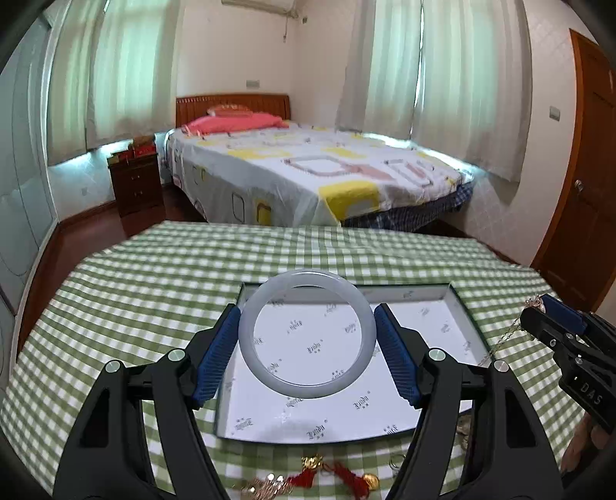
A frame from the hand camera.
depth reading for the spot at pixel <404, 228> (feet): 2.9
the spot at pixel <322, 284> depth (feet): 0.4
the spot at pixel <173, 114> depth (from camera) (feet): 5.5
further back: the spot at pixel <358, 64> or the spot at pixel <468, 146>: spot at pixel <358, 64>
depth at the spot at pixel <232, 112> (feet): 6.0
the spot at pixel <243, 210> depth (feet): 2.7
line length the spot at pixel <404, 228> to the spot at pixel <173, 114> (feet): 7.1
